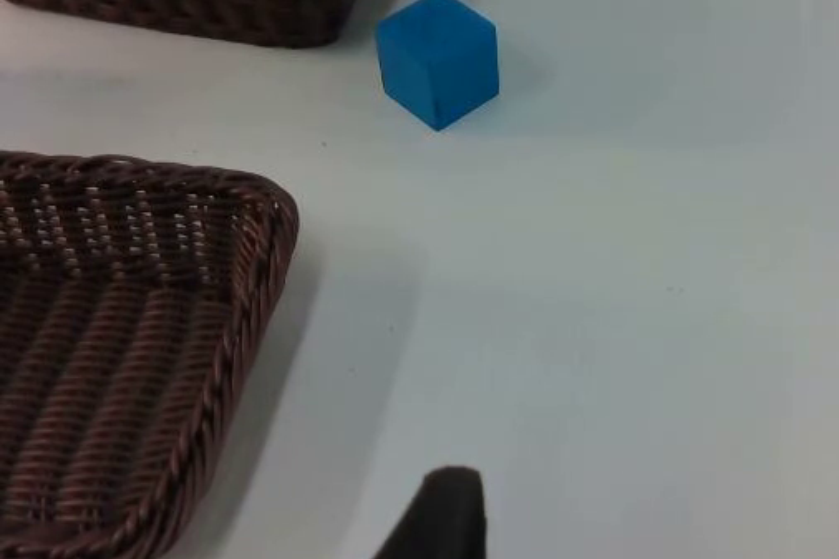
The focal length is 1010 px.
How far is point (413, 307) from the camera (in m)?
0.49
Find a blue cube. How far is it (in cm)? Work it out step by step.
Pixel: (438, 55)
Edge pixels: (411, 4), (469, 113)
Apparent size = sqrt((469 - 411)^2 + (113 - 4)^2) = 123 px
True size: about 6.7 cm
Distance = focal length * true size / apparent size = 1010 * 6.7 / 123 = 55.0 cm
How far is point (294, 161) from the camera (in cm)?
55.8
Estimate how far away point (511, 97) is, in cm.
59.2
